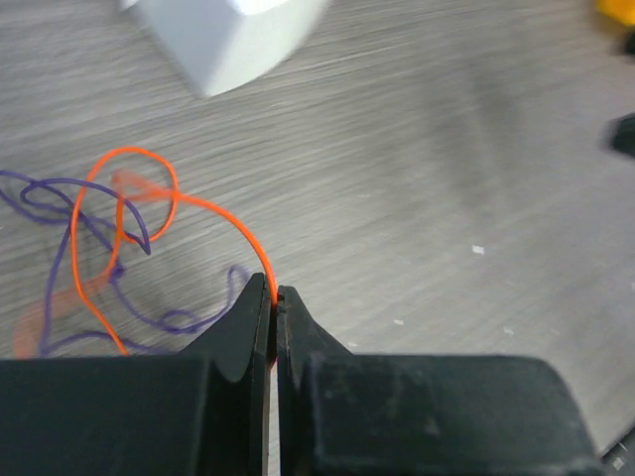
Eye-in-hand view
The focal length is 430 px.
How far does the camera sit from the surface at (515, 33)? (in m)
It's roughly 0.328 m from the lens.
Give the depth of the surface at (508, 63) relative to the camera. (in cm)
The camera is 32.2 cm from the surface at (508, 63).
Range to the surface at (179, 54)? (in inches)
It's 7.8 in away.
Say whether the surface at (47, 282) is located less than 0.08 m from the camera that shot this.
No
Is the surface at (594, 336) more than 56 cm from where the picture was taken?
No
